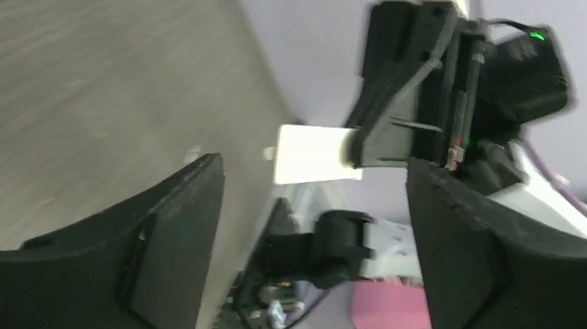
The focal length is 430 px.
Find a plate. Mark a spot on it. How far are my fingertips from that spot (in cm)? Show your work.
Where the fingertips would meet: at (311, 162), depth ≈ 14.9 cm
Plate: at (317, 153), depth ≈ 18.6 cm
Ahead = object depth - fingertip depth = 18.6 - 14.9 = 3.7 cm
Right of the fingertips ≈ 0.2 cm
Down from the fingertips ≈ 0.1 cm
Straight-line distance = √(ahead² + right² + down²) = √(3.7² + 0.2² + 0.1²) = 3.7 cm
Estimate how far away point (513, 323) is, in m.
0.067
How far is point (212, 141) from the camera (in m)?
0.537
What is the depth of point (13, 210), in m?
0.299
